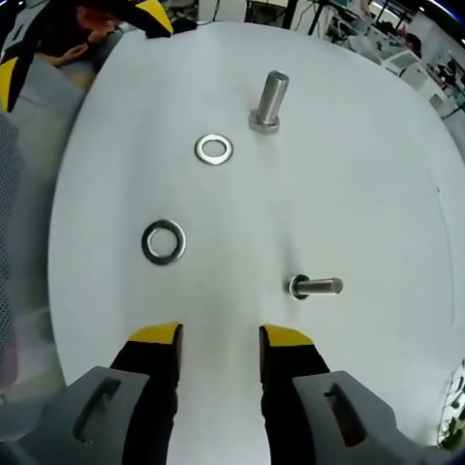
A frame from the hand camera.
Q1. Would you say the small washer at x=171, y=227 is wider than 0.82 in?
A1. Yep

